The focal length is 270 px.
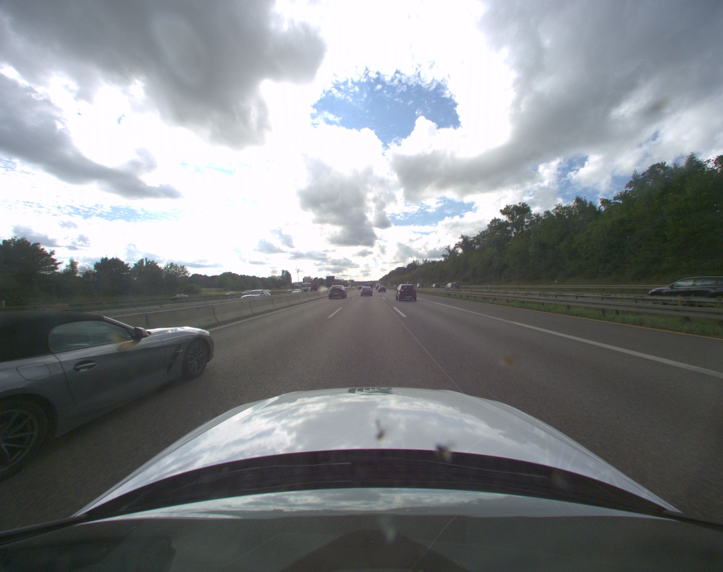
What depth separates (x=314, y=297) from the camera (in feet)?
107

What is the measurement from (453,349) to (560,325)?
576 cm

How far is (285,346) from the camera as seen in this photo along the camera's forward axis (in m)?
7.04

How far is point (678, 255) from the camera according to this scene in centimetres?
2331

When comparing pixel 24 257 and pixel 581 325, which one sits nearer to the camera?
pixel 581 325

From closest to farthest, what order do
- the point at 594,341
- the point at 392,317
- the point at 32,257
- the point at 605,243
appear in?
the point at 594,341 < the point at 392,317 < the point at 605,243 < the point at 32,257

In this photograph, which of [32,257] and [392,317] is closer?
[392,317]

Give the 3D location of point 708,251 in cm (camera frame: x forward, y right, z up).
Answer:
(2133, 2697, 255)

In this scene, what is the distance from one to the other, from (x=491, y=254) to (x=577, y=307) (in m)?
50.5

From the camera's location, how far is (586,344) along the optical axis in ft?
21.4

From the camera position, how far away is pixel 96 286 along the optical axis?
48495 mm

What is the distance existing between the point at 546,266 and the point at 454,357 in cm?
4275

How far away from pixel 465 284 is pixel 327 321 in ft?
197

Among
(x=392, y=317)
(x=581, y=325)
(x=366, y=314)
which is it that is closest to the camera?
(x=581, y=325)

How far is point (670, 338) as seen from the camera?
7.16 metres

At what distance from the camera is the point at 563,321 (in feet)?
34.9

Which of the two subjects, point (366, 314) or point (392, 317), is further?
point (366, 314)

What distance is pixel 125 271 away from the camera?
5261 centimetres

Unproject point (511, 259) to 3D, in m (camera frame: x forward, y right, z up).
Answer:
(49.26, 26.50, 4.46)

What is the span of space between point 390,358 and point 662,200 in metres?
37.7

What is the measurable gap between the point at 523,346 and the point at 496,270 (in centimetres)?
5809

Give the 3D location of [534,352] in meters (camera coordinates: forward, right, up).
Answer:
(5.90, 3.65, -1.46)

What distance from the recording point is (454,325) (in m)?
10.0
